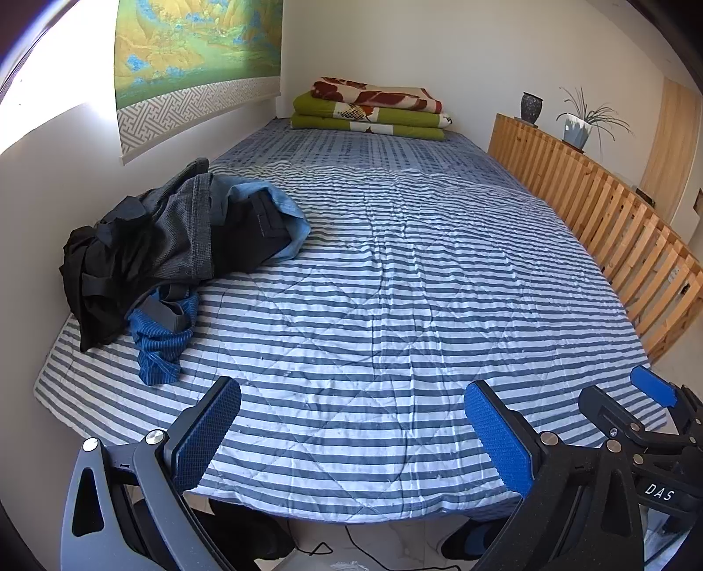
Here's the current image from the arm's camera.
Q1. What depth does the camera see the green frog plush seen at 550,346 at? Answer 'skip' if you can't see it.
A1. skip

Q2. Could you check which is nearer to the camera, the vase seen at 531,107 or the spot at 262,92? Answer 'skip' if you can't see it.
A2. the vase seen at 531,107

Q3. Which is farther from the spot the photo was taken from, the striped bed seen at 395,272 or the spot at 273,333? Answer 'skip' if you can't see it.
A3. the striped bed seen at 395,272

Q4. Tell me if the spot at 336,110 is farther away than the spot at 508,341.
A4. yes

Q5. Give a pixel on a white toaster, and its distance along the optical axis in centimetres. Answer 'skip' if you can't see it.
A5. skip

